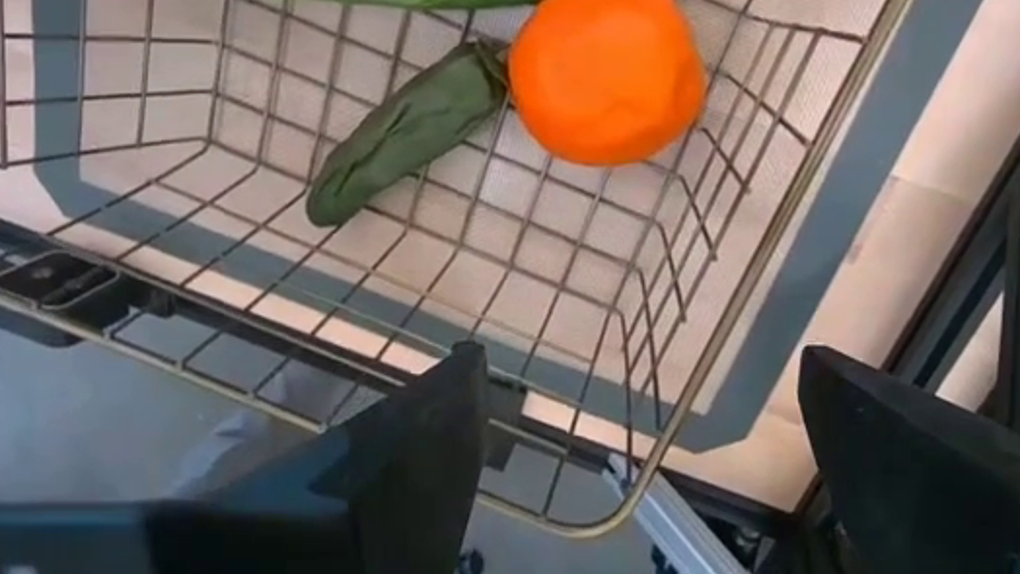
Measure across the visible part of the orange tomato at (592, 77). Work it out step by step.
True size ≈ 7.2 cm
Edge pixels: (512, 104), (695, 43)
Size in pixels = √((695 − 512)² + (104 − 43)²) = 193 px
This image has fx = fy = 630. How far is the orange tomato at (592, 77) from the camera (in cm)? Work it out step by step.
Depth = focal length × true size / size in pixels = 630 × 7.2 / 193 = 23.5 cm
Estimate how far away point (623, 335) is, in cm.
33.2
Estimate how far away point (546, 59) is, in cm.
22.9
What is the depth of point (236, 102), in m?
0.318
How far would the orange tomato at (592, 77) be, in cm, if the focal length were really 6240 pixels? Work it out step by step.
Depth = focal length × true size / size in pixels = 6240 × 7.2 / 193 = 232.8 cm
